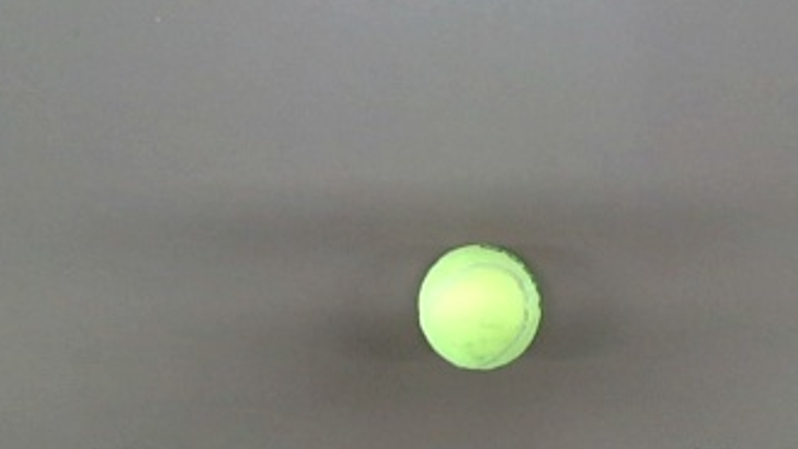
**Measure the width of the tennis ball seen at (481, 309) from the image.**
2.5 inches.

